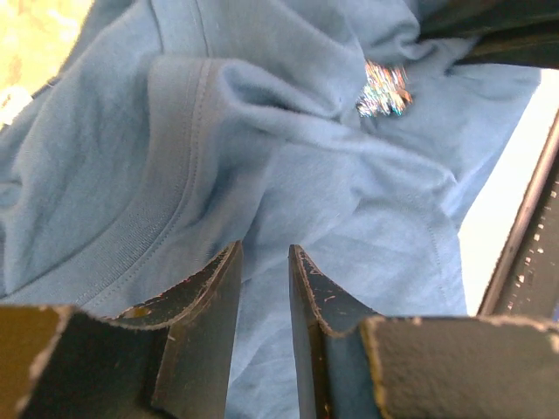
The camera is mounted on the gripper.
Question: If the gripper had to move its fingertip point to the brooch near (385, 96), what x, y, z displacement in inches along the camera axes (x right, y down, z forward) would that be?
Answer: (2.5, -3.1, 1.2)

